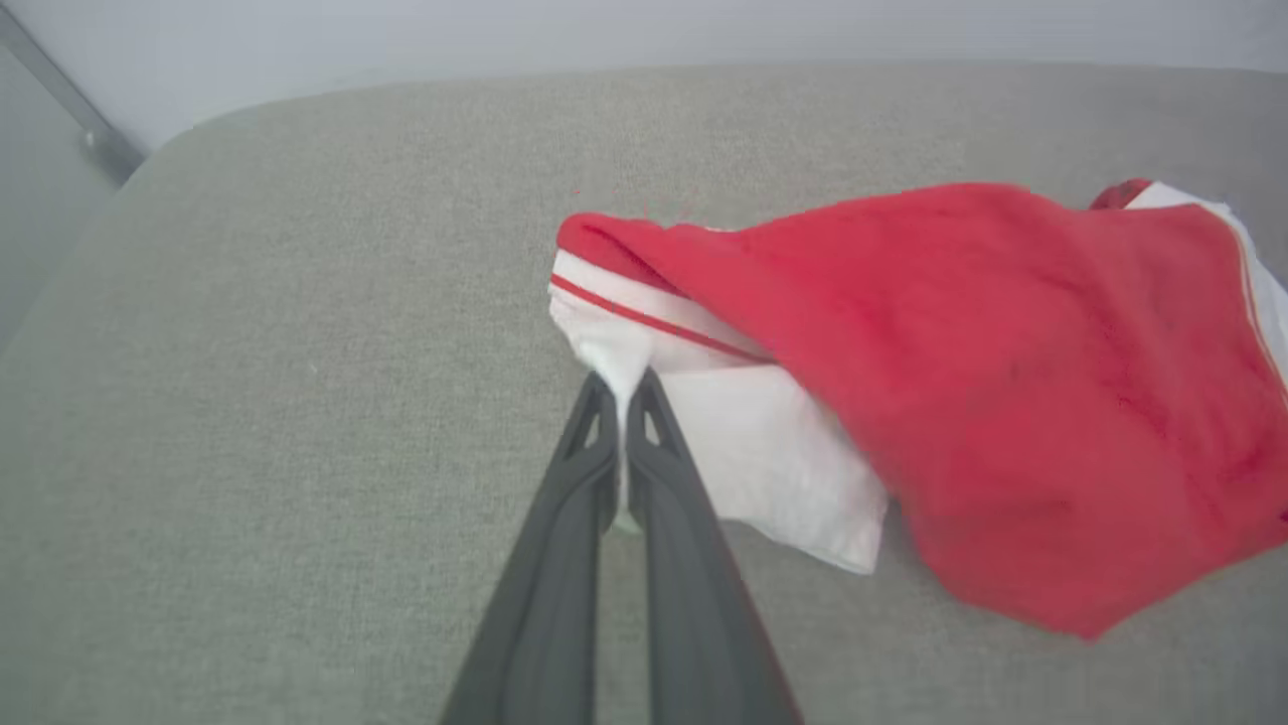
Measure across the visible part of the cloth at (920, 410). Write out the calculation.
True span ≈ 12.5 cm
Edges: (915, 191), (924, 560)
Apparent span = sqrt((924 - 915)^2 + (560 - 191)^2) = 369 px
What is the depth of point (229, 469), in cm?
19.1
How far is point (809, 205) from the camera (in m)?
0.265
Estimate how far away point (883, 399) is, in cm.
13.3
